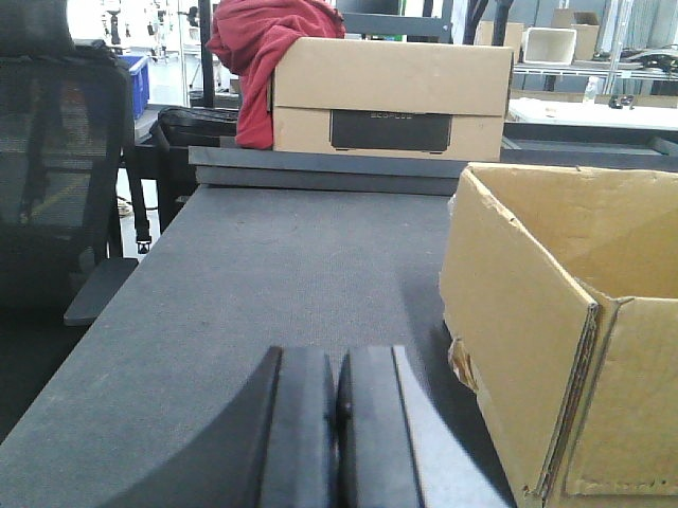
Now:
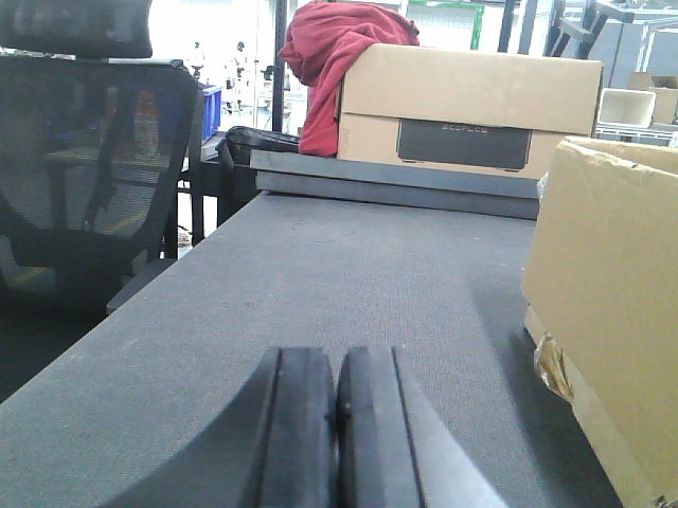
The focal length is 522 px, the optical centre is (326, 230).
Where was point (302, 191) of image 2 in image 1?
[242, 182]
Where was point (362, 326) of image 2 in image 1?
[307, 335]
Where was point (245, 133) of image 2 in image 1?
[178, 114]
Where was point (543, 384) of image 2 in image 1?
[456, 377]
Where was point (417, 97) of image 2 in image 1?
[346, 89]
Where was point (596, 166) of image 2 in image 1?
[487, 208]
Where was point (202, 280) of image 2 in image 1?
[158, 301]
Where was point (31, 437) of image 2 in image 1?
[33, 485]
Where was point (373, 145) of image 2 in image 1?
[307, 135]
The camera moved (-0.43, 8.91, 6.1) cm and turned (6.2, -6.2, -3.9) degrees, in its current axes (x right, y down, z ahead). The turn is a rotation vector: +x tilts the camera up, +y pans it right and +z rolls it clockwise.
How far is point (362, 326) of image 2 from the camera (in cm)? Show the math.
Match in image 1: (307, 335)
Lens distortion: small
Corrected for the turn = (307, 335) rotated by (-6.2, 6.2, 3.9) degrees = (355, 396)
Disparity in y = 396 - 326 = 70 px
Pixels from centre = 396 - 230 = 166 px
Depth = (focal length * move down - pixels from centre * move ahead) / disparity = (522 * 8.91 - 166 * 6.1) / 70 = (4651.02 - 1012.6) / 70 = 3638.42 / 70 = 52.0 cm
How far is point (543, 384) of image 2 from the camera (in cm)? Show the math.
Match in image 1: (456, 377)
Lens distortion: small
Corrected for the turn = (456, 377) rotated by (-6.2, 6.2, 3.9) degrees = (511, 458)
Disparity in y = 458 - 384 = 74 px
Pixels from centre = 458 - 230 = 228 px
Depth = (focal length * move down - pixels from centre * move ahead) / disparity = (522 * 8.91 - 228 * 6.1) / 74 = (4651.02 - 1390.8) / 74 = 3260.22 / 74 = 44.1 cm
